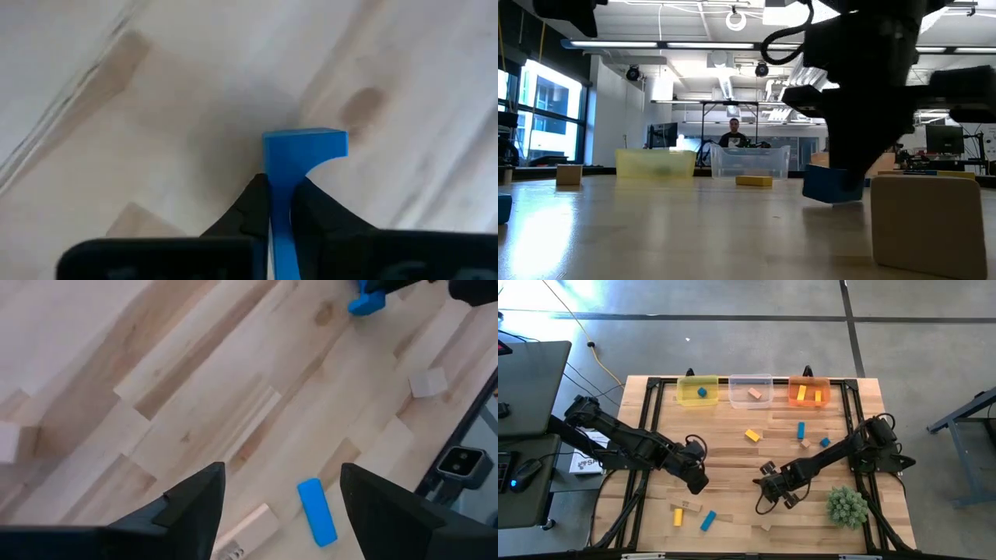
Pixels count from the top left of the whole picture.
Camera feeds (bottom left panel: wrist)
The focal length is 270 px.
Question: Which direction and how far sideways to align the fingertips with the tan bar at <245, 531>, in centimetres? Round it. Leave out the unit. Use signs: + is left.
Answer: 3

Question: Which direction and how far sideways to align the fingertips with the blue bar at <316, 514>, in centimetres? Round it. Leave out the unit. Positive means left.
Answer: -5

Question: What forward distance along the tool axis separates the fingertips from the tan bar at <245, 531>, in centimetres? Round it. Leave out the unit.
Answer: 14

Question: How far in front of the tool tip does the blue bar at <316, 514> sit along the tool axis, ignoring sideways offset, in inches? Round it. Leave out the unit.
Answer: 6

